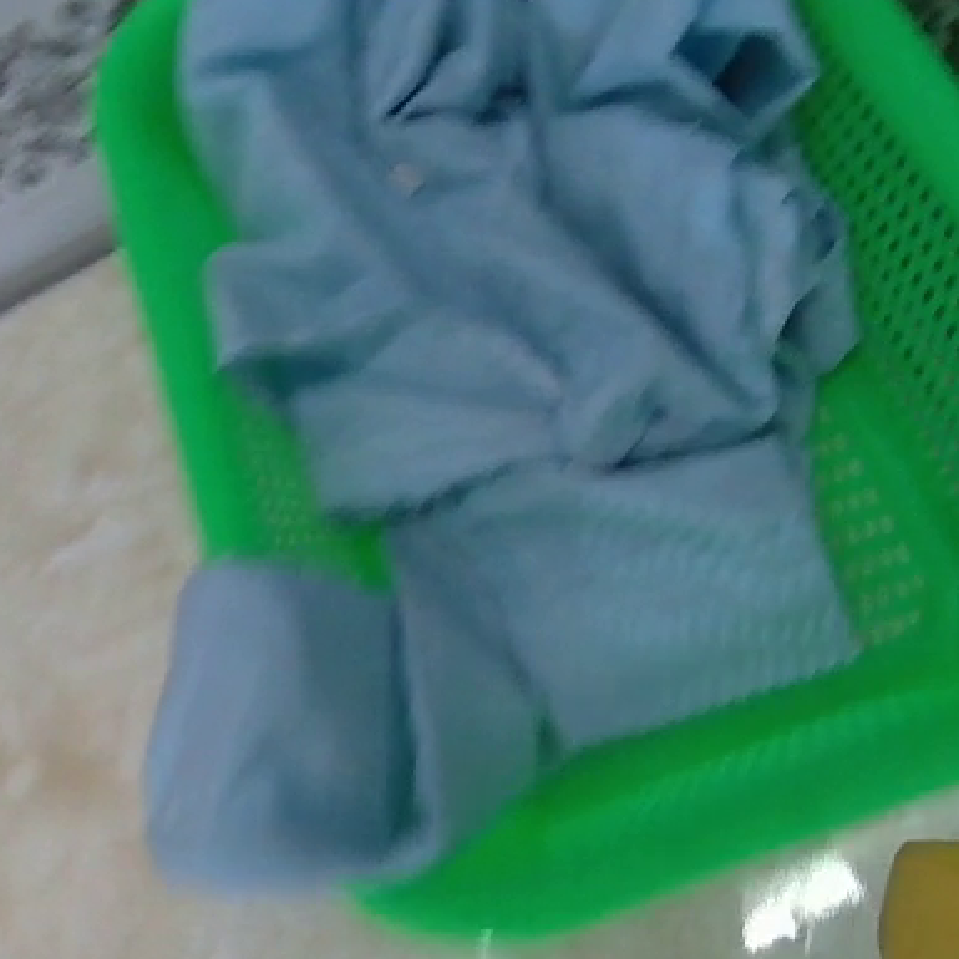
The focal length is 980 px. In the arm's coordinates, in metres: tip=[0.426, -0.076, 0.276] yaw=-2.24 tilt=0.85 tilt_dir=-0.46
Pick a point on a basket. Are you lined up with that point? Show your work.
Basket: at (741, 823)
Spot straight below the gripper: (573, 899)
Gap right in the image ~ 0.043 m
Gap up in the image ~ 0.018 m
Image right, in the arm's axes = (cos(yaw), sin(yaw)) = (cos(-2.24), sin(-2.24)) = (-0.620, -0.784)
Image up, in the arm's axes = (-sin(yaw), cos(yaw)) = (0.784, -0.620)
Move = gap right * image right + gap up * image up = 0.043 * (-0.620, -0.784) + 0.018 * (0.784, -0.620) = (-0.013, -0.045) m
Goal = tip + move = (0.426, -0.076) + (-0.013, -0.045) = (0.413, -0.121) m
Length of the move = sqrt((-0.013)**2 + (-0.045)**2) = 0.047 m
Lined up (within 0.02 m)? 0.047 >= 0.02, so no
